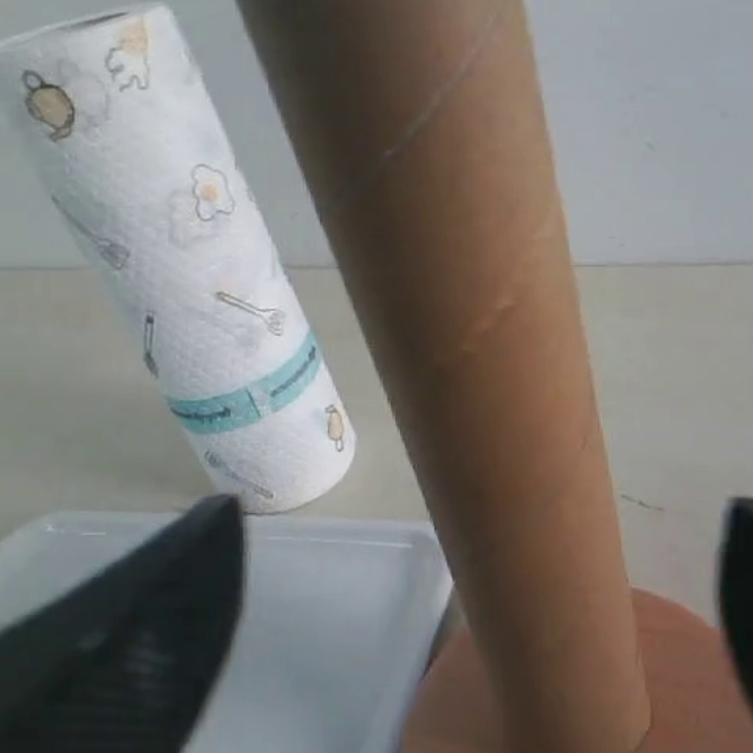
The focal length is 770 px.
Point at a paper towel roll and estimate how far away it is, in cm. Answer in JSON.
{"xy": [105, 98], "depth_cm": 30.6}
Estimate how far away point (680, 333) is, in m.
0.488
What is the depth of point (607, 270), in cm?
57.5
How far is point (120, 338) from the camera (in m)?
0.646
